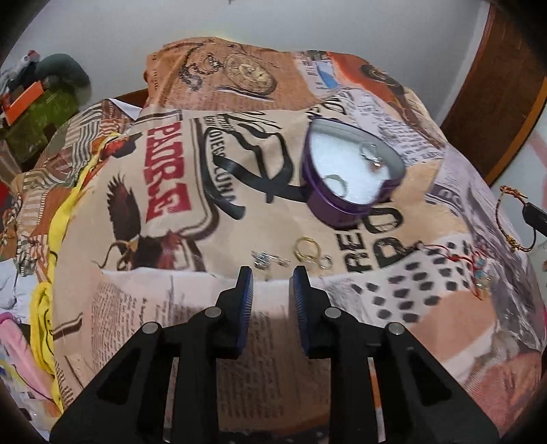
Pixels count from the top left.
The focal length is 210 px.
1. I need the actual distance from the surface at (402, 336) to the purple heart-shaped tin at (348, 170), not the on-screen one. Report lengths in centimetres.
13.7 cm
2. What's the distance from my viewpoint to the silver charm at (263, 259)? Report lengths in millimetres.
140 mm
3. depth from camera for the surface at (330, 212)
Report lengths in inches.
6.1 in
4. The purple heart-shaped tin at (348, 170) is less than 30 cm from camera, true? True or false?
True
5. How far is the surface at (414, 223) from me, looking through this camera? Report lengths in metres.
0.152 m
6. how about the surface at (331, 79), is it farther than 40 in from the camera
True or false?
False
